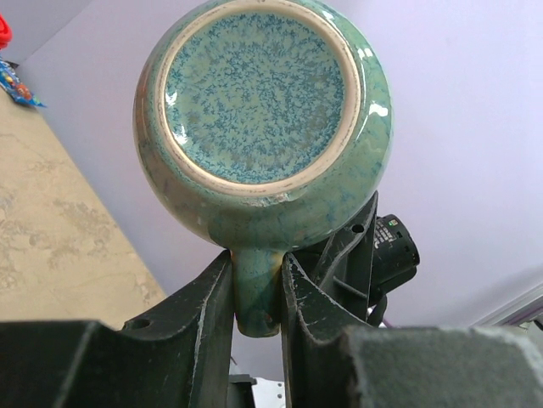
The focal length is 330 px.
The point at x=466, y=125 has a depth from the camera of 25.1 in.
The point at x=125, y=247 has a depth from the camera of 26.0 in.
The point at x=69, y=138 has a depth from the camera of 28.7 in.
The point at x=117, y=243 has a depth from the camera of 25.4 in.
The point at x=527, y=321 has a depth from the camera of 24.6 in.
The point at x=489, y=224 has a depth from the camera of 25.5 in.
